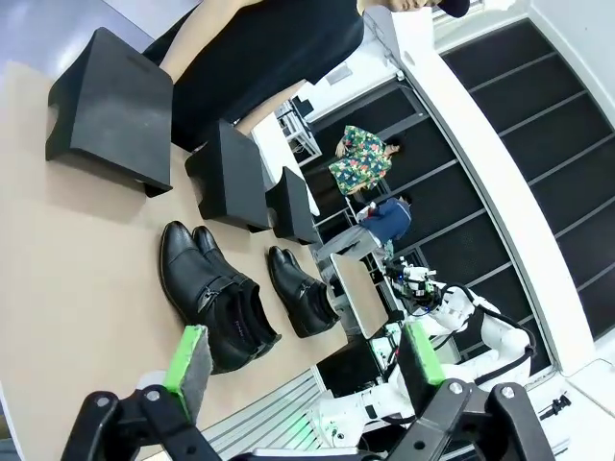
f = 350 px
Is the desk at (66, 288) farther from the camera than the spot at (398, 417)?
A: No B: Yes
A
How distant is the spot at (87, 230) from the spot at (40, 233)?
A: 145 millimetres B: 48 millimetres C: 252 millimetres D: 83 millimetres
D
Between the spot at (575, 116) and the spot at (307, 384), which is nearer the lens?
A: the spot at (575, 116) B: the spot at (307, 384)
B
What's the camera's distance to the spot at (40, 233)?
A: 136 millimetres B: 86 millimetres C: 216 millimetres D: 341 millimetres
D
